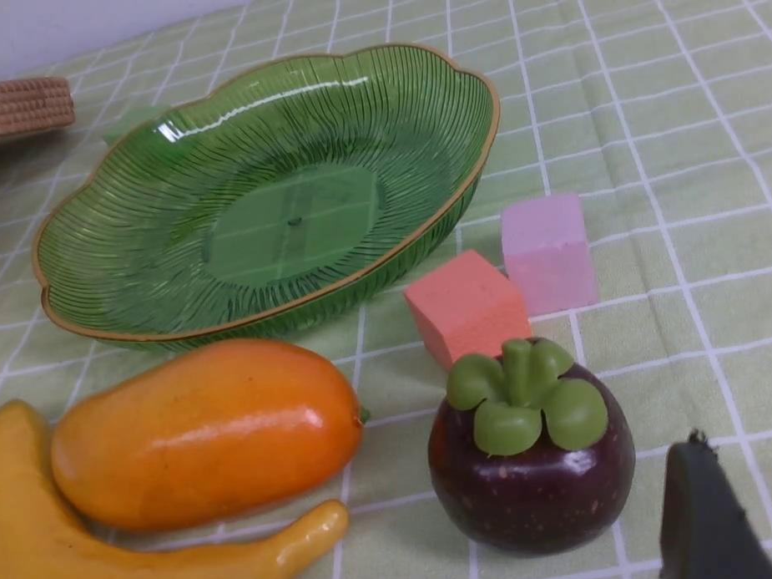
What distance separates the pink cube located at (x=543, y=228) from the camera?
approx. 314 millimetres
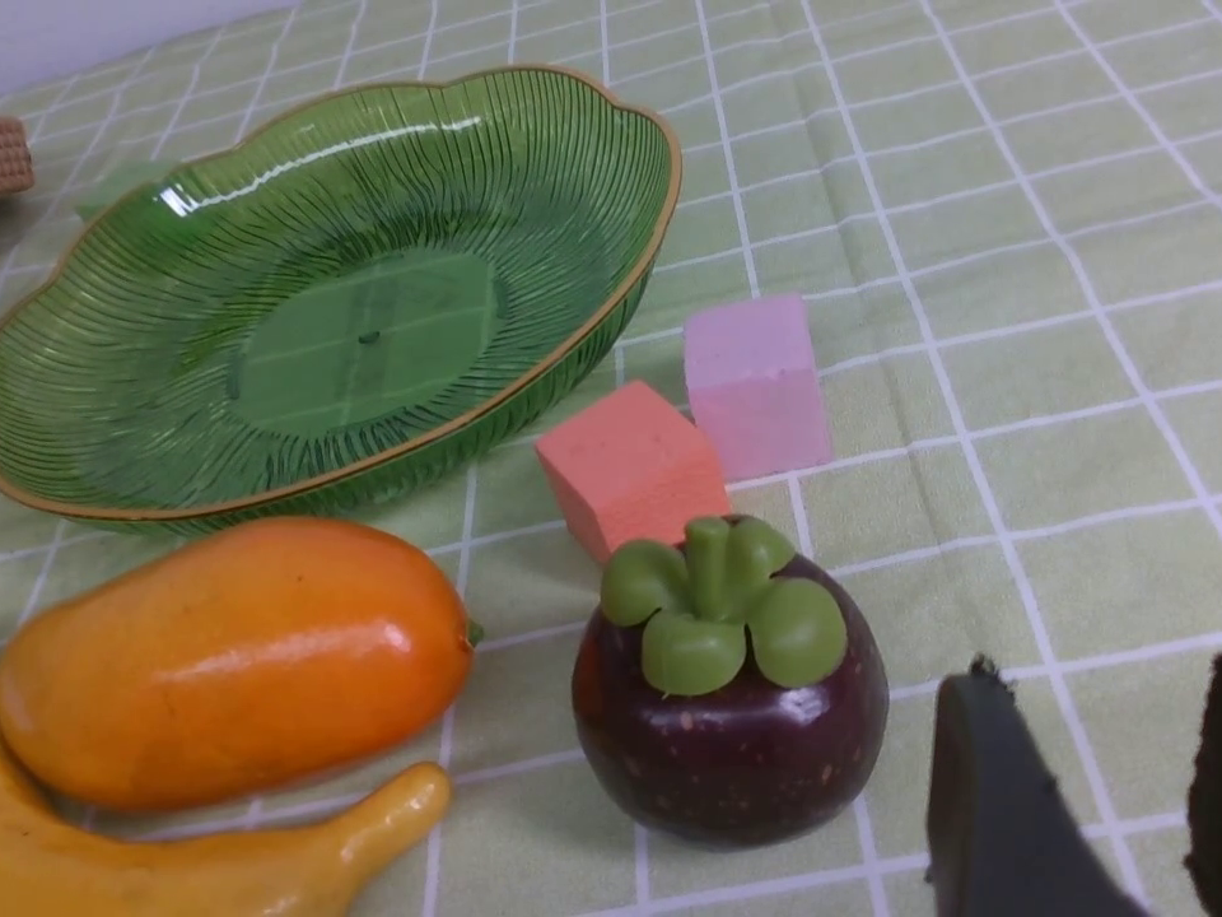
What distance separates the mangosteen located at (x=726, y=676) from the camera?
approx. 211 millimetres
